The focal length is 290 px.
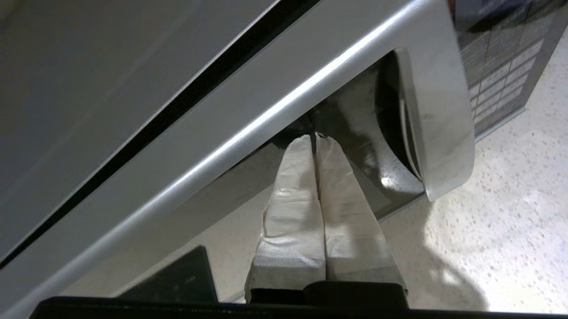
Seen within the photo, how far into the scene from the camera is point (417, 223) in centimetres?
31.9

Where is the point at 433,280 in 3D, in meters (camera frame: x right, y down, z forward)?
(0.155, 0.126, 0.296)

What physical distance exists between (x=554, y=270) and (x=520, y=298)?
0.039 metres

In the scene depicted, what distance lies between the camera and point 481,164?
0.306m

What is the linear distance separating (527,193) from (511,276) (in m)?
0.082

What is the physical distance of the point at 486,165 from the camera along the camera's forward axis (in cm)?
30.3

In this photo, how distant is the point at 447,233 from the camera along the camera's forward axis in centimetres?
30.2

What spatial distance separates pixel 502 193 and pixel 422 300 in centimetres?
13.8

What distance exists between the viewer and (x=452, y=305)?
284 mm

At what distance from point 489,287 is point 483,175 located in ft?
0.367

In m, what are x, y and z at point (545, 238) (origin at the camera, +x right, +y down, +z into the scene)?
(0.243, 0.073, 0.263)

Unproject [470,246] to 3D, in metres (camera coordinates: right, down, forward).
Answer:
(0.189, 0.089, 0.289)

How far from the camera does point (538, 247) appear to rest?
26.4 cm

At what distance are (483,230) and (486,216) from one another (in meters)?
0.015

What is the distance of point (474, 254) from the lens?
11.25 inches

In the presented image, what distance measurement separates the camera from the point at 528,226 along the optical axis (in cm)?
27.2

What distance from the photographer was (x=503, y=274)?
27.0 cm

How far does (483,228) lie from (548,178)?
7.7 centimetres
